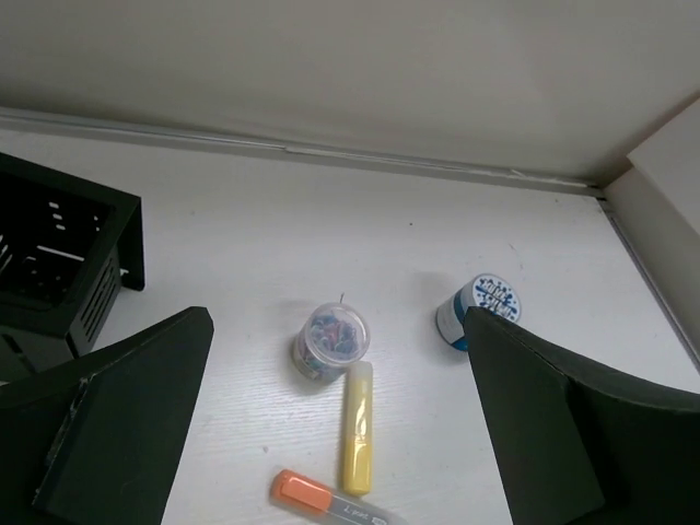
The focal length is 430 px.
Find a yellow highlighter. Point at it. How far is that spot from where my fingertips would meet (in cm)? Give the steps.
Where the fingertips would meet: pixel (336, 315), depth: about 14.9 cm
Yellow highlighter: pixel (358, 404), depth: about 39.8 cm
Forward = object depth - fingertip depth = 39.8 - 14.9 = 24.9 cm
Right of the fingertips: about 1.1 cm
Down from the fingertips: about 11.0 cm
Distance = sqrt(forward^2 + right^2 + down^2) = sqrt(24.9^2 + 1.1^2 + 11.0^2) = 27.2 cm
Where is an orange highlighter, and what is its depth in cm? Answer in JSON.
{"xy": [310, 497], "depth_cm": 33.7}
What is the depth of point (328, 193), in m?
0.536
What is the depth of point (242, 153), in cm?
51.9
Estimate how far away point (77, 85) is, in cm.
45.6
